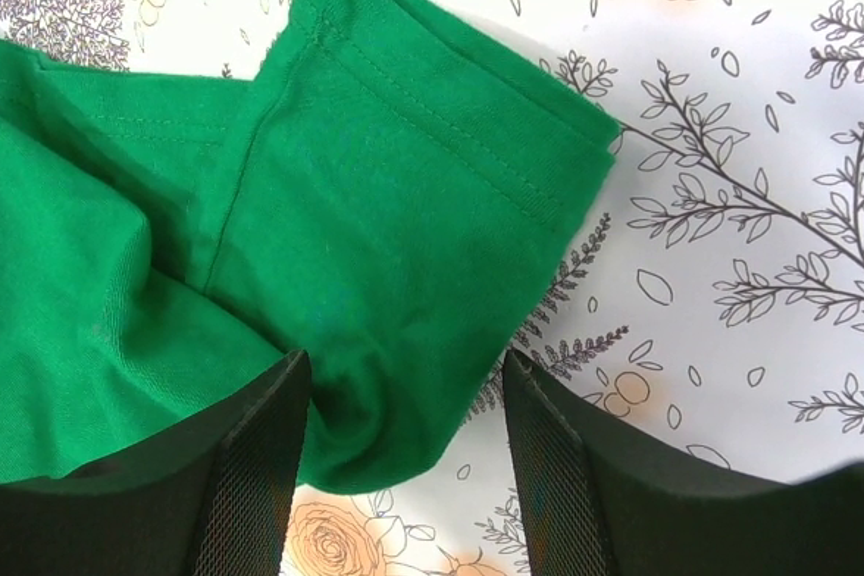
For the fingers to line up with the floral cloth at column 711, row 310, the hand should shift 7 centimeters right.
